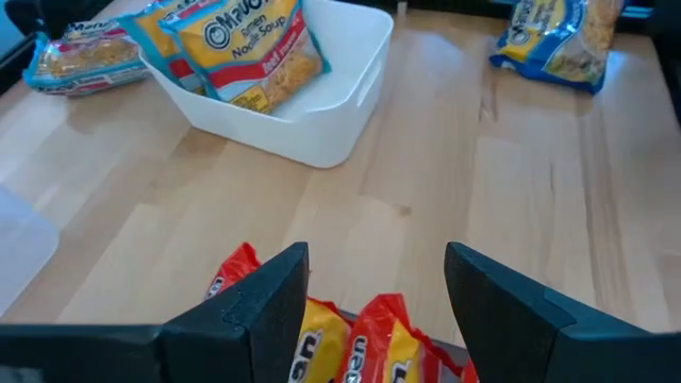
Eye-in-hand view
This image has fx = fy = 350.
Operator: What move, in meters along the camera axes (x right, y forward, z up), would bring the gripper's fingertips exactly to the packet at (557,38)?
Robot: [0.213, 0.247, 0.182]
